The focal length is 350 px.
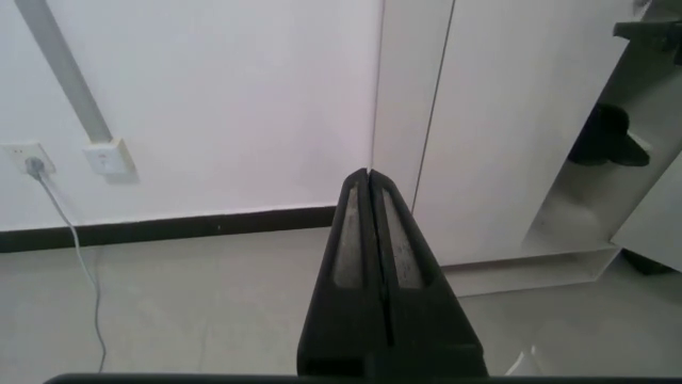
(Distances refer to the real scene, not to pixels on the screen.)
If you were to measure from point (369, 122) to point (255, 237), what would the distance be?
39.0 centimetres

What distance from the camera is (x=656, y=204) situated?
0.628 metres

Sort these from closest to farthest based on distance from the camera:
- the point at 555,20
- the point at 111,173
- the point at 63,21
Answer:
1. the point at 555,20
2. the point at 63,21
3. the point at 111,173

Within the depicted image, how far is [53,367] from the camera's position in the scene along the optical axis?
63.8 centimetres

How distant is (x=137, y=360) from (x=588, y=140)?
3.024 ft

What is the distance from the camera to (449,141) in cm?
47.5

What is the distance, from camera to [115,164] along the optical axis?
26.66 inches

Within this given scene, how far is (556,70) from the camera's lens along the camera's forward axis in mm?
434

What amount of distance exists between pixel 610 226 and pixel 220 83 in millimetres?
848

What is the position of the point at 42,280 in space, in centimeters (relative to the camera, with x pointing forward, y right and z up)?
(75.4, -65.4, -18.8)

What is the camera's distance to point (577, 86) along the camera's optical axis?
455 millimetres

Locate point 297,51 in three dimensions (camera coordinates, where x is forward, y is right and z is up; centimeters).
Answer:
(62.6, -7.3, 26.0)

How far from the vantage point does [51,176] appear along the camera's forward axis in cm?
69.4

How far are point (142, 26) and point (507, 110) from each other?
1.923ft

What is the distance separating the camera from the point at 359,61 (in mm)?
651

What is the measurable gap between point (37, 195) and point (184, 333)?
422mm

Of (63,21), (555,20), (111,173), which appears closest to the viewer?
(555,20)

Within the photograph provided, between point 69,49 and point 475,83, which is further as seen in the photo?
point 69,49

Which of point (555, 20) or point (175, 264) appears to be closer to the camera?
point (555, 20)

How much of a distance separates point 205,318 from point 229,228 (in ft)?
0.694

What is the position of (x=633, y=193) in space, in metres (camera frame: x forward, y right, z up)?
(0.659, 0.575, 0.003)

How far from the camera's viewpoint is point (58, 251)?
800 mm

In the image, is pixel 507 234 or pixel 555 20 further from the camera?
pixel 507 234
